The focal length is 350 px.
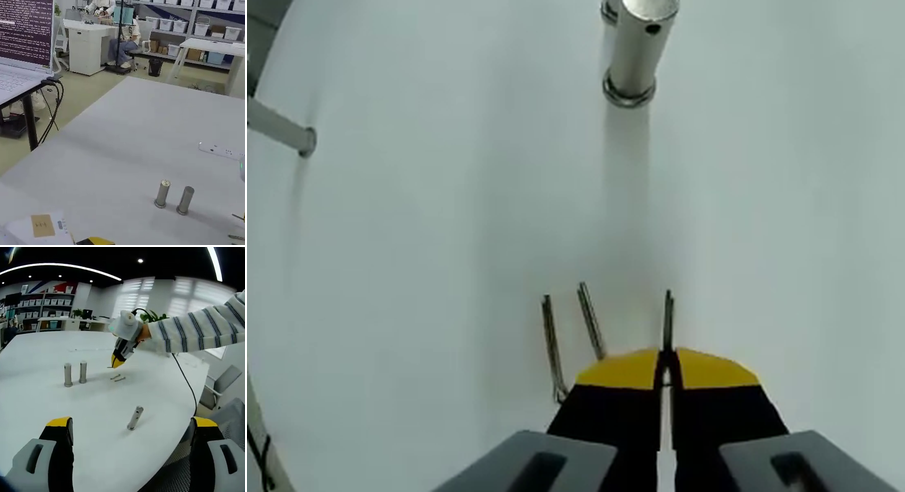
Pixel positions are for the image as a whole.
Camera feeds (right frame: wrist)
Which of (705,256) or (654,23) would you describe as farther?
(705,256)

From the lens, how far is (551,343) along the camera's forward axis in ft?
0.493

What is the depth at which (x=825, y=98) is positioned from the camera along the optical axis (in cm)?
14.6

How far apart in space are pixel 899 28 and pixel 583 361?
336 mm

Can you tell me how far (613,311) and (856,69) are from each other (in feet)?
0.698

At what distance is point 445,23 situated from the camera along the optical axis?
0.515ft

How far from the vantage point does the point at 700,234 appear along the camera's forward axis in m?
0.149

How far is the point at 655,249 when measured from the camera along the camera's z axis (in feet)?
0.490

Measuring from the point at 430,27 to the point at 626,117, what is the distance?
0.420 feet

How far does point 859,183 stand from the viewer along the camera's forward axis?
0.145 metres

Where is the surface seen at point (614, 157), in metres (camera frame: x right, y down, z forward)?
(0.017, -0.040, 0.151)

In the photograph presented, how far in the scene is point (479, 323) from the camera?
15.2cm

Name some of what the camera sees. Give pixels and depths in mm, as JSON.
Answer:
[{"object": "thin cotter pin", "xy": [668, 318], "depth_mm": 148}]

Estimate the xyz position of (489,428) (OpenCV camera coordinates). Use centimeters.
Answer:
(-4.7, 9.1, 15.1)

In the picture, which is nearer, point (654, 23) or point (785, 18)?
point (654, 23)

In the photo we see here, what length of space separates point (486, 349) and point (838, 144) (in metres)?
0.213

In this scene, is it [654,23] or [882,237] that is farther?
[882,237]

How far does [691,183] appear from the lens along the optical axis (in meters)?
0.149
